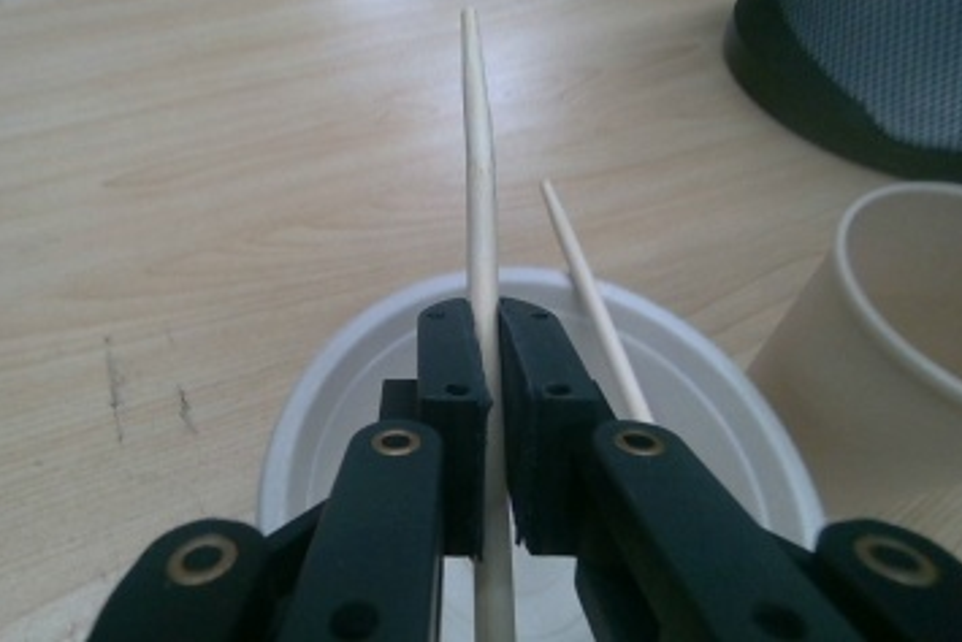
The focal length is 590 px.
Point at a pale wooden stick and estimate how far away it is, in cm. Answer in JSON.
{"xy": [600, 318], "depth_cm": 16.5}
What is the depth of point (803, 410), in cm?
15.9
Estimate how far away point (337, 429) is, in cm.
15.7
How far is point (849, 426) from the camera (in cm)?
14.6
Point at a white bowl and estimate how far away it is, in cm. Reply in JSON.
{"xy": [708, 404], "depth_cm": 16.4}
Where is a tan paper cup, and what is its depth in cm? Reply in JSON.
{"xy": [876, 364], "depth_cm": 13.0}
